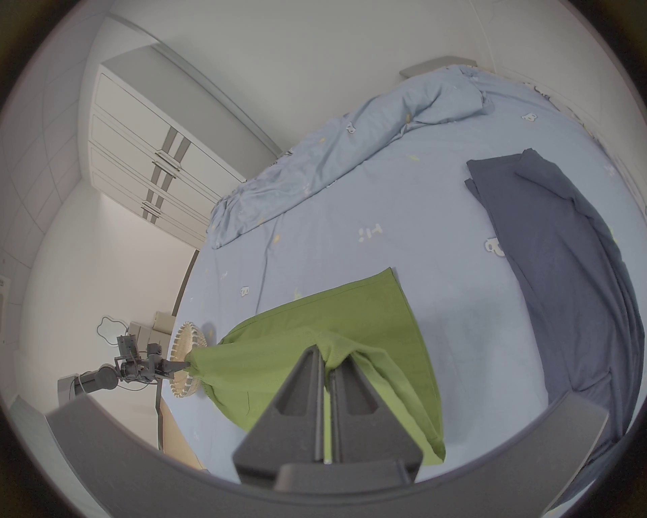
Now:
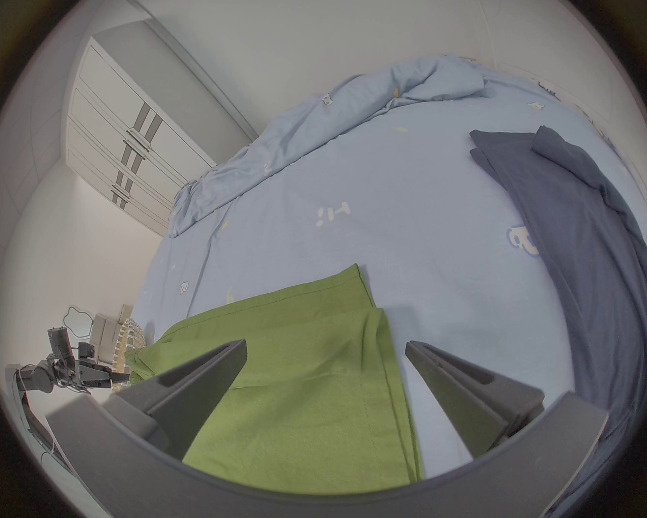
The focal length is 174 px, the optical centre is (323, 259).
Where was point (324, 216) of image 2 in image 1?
[364, 234]
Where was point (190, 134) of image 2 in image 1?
[219, 154]
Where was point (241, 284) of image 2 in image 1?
[306, 284]
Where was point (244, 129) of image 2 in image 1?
[265, 143]
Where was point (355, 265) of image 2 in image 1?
[389, 268]
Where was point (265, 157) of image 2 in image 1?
[303, 180]
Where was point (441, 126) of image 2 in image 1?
[446, 154]
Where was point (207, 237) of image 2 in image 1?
[259, 248]
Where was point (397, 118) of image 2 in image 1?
[410, 144]
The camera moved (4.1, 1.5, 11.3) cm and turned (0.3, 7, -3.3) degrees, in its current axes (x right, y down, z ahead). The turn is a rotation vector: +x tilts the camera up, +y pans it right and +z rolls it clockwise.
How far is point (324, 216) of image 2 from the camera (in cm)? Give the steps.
Same point in image 1: (364, 234)
Lens distortion: small
With the camera's turn undone = (364, 234) rotated by (-0.3, -7, 3.3) degrees = (343, 237)
Shift in y = 237 − 216 = 21 px
Pixels from centre = 237 − 259 = -22 px
Depth = (focal length × move down − pixels from centre × move ahead) / shift = (174 × 1.5 − (-22) × 11.3) / 21 = (261 − (-248.6)) / 21 = 509.6 / 21 = 24.3 cm
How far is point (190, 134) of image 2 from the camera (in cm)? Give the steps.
Same point in image 1: (219, 154)
Lens distortion: too large to triangulate
Estimated depth ≈ 74.3 cm
